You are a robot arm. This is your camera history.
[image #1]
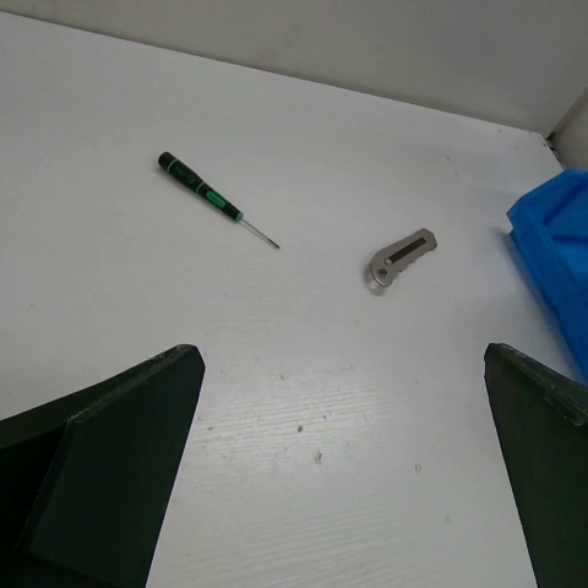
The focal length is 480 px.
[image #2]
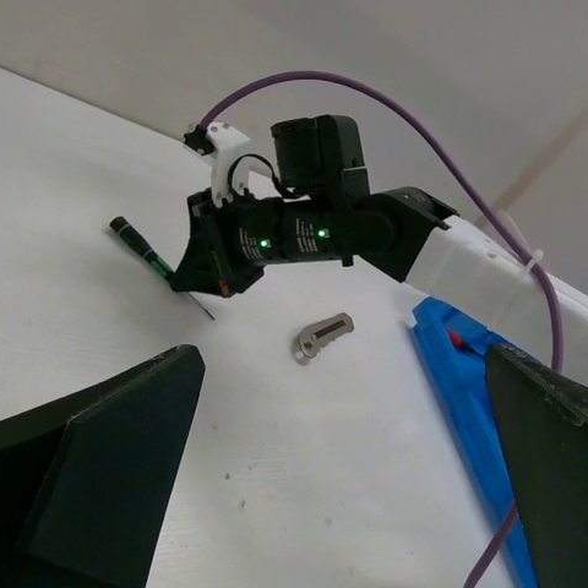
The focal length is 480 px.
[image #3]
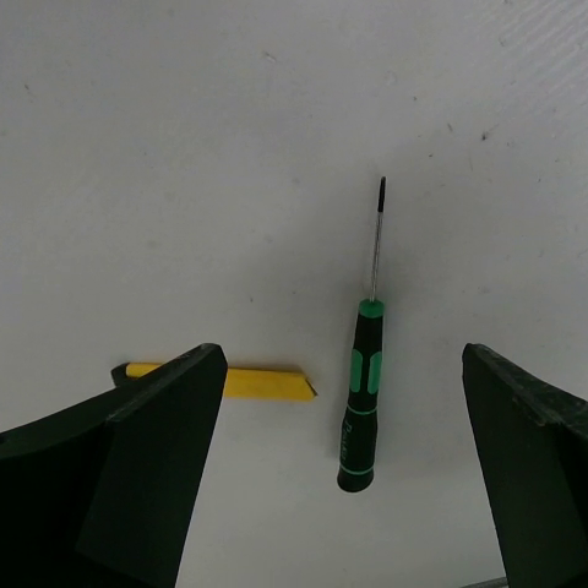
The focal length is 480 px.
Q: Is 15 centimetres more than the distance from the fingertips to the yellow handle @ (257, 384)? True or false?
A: True.
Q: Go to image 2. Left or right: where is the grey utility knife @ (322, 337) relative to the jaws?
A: Left.
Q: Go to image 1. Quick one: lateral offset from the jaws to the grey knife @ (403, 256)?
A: Right by 5.7 centimetres.
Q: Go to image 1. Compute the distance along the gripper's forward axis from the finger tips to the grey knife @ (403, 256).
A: 29.2 centimetres.
